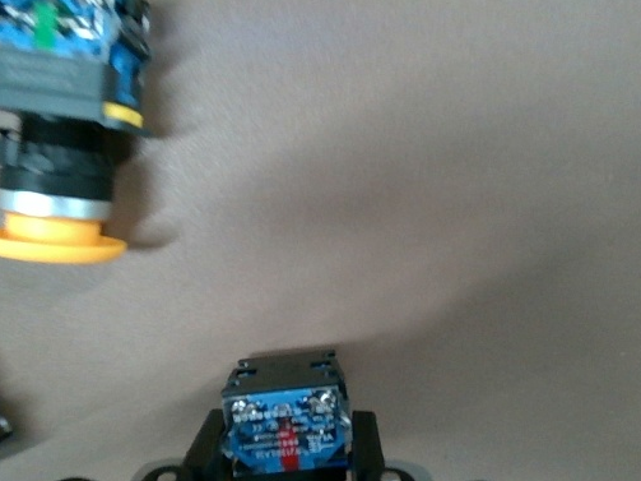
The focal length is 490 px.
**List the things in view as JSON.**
["component with a yellow round cap", "black component with a blue interior and red stripe", "plain greyish surface", "small dark object at the left edge"]

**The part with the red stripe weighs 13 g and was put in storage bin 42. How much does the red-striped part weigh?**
13 g

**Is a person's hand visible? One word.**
No

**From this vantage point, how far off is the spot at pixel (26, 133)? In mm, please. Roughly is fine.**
Somewhere near 129 millimeters.

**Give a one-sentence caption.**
Two electrical components with clear-windowed housings lie on a plain greyish surface.

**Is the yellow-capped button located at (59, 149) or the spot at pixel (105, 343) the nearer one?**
Pretty sure it's the yellow-capped button located at (59, 149).

